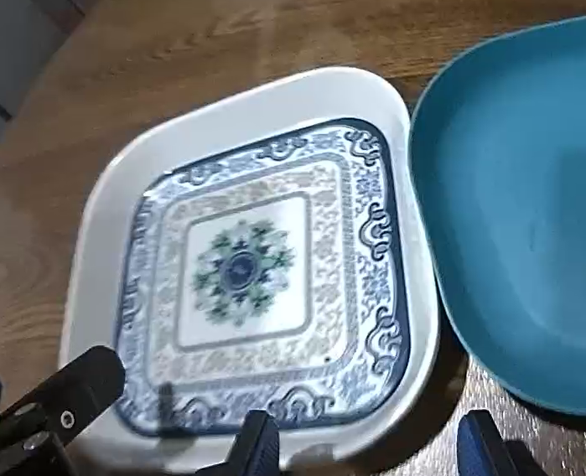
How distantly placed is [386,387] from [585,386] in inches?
2.34

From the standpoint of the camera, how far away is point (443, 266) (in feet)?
0.458

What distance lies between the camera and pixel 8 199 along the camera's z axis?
1.052 ft

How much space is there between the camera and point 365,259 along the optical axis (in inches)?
6.82

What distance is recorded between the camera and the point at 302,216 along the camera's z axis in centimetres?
19.3

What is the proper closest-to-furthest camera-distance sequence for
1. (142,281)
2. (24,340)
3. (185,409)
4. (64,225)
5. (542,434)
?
(542,434), (185,409), (142,281), (24,340), (64,225)

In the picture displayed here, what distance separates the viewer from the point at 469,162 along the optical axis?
0.166 metres

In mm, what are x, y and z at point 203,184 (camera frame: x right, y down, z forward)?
(-40, -24, 226)

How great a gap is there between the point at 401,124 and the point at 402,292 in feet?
0.192

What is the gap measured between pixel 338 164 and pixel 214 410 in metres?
0.102

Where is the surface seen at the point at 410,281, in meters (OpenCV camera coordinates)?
(0.037, 0.014, 0.161)

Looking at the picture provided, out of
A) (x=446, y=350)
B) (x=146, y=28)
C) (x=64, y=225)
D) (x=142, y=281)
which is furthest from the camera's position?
(x=146, y=28)

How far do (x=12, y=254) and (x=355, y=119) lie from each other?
0.223m

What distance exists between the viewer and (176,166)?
0.237 metres

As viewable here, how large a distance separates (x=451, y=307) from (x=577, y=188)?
0.215ft

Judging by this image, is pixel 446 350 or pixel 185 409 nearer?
pixel 446 350

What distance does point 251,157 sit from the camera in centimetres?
22.0

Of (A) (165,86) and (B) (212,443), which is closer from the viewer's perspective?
(B) (212,443)

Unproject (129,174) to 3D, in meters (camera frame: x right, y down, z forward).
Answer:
(-0.078, -0.031, 0.236)

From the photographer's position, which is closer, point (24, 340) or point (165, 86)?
point (24, 340)

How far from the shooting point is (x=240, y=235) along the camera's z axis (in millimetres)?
203

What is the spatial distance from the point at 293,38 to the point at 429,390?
0.627 feet

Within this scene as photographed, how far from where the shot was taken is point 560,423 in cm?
12.5
